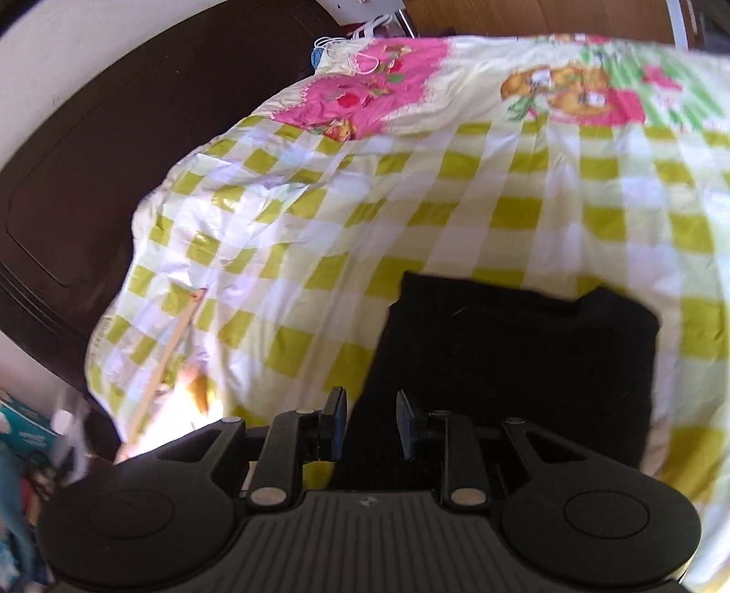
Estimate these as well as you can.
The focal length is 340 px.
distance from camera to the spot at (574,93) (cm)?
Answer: 44.0
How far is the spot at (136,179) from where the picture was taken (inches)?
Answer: 25.9
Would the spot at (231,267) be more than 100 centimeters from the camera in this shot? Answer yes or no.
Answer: no
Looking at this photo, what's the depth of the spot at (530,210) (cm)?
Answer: 32.5
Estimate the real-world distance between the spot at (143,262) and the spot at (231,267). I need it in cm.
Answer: 20.9
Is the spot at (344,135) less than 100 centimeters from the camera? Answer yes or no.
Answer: yes
